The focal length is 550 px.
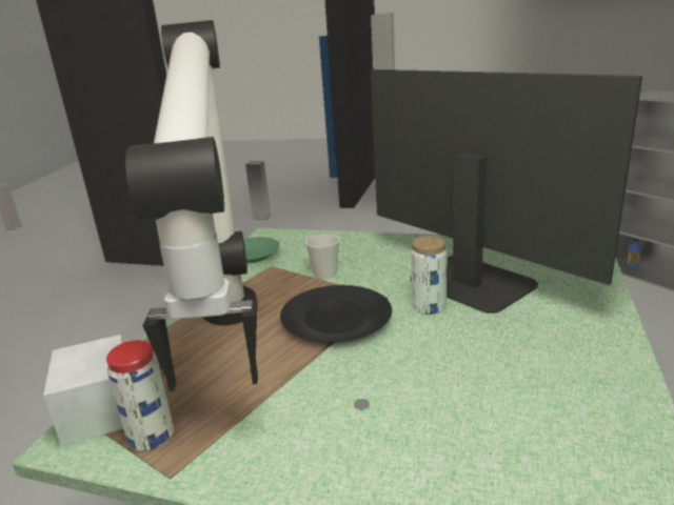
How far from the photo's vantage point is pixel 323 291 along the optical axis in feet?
3.798

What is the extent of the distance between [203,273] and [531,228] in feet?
2.115

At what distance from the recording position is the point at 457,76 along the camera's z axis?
40.85 inches

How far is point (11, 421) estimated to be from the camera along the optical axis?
1.856 metres

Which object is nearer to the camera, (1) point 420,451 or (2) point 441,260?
(1) point 420,451

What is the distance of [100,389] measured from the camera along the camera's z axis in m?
0.784

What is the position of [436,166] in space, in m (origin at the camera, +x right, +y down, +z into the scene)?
(0.204, -0.177, 1.145)

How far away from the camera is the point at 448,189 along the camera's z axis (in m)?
1.142

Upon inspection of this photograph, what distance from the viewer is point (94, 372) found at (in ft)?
2.614

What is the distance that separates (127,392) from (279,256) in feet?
2.265

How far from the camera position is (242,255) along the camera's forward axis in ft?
3.414

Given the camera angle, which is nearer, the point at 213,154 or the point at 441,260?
the point at 213,154

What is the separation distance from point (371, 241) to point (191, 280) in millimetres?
833

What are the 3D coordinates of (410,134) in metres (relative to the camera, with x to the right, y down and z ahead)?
(0.153, -0.250, 1.170)

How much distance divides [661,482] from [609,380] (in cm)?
19.8

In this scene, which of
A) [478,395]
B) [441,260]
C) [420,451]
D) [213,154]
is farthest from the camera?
[441,260]

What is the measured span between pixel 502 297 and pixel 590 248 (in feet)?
0.661

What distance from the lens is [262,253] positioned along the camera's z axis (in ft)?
4.576

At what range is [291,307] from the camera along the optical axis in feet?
3.621

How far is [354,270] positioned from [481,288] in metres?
0.290

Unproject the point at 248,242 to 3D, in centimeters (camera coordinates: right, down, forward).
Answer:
(-23.5, -2.6, 143.3)

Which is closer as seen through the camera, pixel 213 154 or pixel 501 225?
pixel 213 154

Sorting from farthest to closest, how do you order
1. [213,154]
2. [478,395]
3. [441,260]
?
[441,260], [478,395], [213,154]
